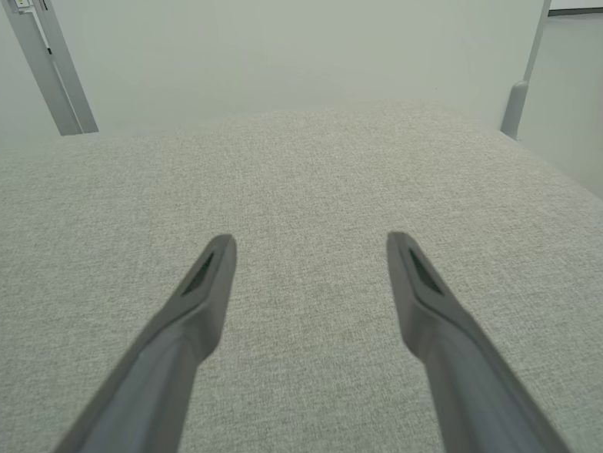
Input: Do you think pixel column 493, row 159 or pixel column 288, row 308 is closer to the camera?
Output: pixel column 288, row 308
Input: Report the depth value at pixel column 63, row 192. Measure in centimetres.
Output: 31.2
Input: Estimate depth: pixel column 207, row 202. Measure in centimetres.
Output: 29.5
Input: Farther one, pixel column 404, row 380 or pixel column 367, row 165?
Output: pixel column 367, row 165
